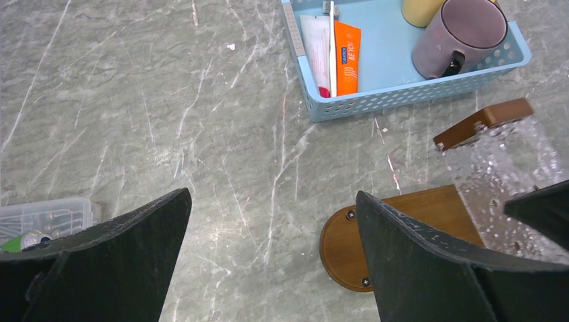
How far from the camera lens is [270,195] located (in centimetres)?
38.2

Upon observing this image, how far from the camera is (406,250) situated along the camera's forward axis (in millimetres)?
89

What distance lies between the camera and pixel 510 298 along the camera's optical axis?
52 millimetres

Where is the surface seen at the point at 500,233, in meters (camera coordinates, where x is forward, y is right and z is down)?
(0.288, 0.218, 0.071)

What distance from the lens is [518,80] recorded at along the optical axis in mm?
455

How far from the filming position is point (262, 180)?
1.269ft

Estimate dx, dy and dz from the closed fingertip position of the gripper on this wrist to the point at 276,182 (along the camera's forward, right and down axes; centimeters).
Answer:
(23.8, -0.4, 0.8)

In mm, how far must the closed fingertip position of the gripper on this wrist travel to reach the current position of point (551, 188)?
228

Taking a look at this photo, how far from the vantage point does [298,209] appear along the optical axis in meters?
0.380

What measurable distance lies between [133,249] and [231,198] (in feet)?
0.936

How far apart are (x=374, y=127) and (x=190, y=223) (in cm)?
28.3

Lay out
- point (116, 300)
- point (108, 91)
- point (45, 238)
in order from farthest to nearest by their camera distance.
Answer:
1. point (108, 91)
2. point (45, 238)
3. point (116, 300)

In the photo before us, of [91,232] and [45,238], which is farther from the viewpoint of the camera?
[45,238]

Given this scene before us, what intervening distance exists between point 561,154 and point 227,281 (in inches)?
20.11

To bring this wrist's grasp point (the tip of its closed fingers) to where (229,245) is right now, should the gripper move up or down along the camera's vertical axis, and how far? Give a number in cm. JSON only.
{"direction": "down", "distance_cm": 8.7}

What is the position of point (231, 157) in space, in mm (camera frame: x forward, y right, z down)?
(392, -70, -7)

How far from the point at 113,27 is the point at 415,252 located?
1.682ft

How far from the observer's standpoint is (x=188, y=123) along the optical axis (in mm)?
401

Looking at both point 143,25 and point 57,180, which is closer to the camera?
point 57,180

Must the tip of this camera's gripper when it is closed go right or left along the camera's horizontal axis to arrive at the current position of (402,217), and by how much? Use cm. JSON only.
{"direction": "right", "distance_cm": 5.0}

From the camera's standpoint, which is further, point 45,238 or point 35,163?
point 35,163

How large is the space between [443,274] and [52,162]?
1.508 ft

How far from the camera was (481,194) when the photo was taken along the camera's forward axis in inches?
11.65

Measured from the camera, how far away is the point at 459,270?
62mm

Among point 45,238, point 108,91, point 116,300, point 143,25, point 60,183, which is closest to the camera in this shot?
point 116,300

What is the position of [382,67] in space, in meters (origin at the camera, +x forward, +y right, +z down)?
(0.441, 0.152, -0.146)

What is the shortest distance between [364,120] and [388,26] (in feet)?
0.566
